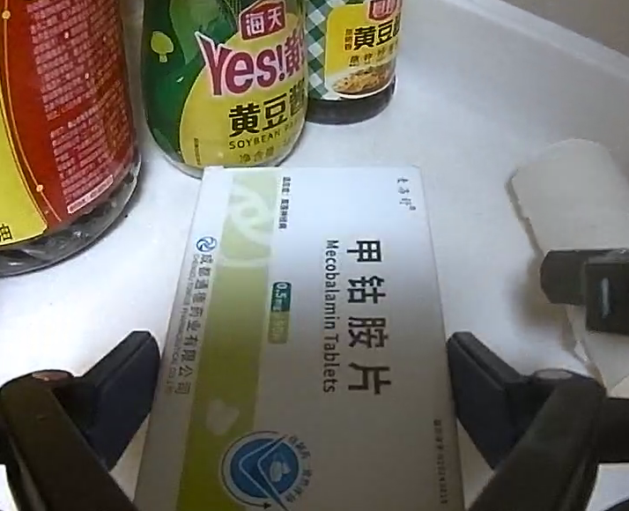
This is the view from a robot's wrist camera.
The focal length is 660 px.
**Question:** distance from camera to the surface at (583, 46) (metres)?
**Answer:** I'd estimate 0.271 metres.

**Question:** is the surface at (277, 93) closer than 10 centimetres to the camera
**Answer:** No.

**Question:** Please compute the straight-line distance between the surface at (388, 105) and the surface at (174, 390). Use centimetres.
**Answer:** About 22.3 centimetres, straight-line.

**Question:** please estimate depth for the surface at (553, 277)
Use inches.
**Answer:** Depth: 8.1 inches.

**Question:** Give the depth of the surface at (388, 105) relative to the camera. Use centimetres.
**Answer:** 32.8 centimetres from the camera.

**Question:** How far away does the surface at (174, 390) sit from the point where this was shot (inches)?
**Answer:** Around 5.7 inches.

